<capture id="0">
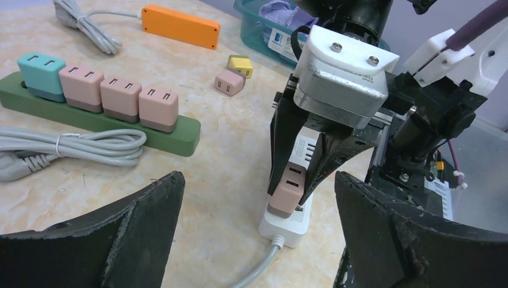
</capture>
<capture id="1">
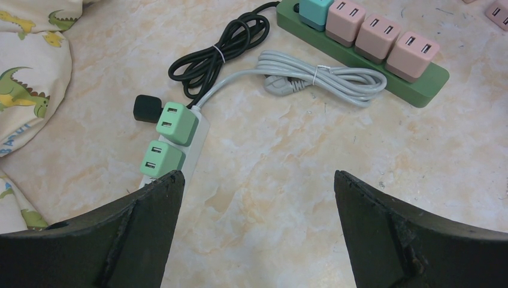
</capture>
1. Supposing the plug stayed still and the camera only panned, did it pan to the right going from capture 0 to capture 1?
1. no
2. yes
1
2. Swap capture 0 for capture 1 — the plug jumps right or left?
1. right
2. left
1
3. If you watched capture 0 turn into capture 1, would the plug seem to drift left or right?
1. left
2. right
2
